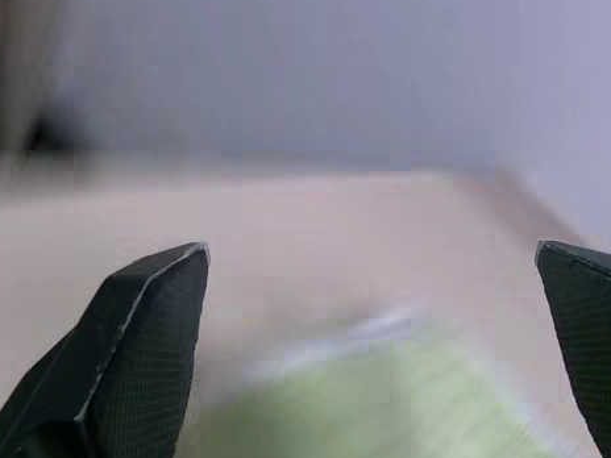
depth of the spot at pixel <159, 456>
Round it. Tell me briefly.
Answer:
Somewhere near 7 centimetres.
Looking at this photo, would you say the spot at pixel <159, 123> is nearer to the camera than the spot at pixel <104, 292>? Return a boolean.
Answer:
False
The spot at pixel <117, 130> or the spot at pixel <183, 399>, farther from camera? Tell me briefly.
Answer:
It would be the spot at pixel <117, 130>.
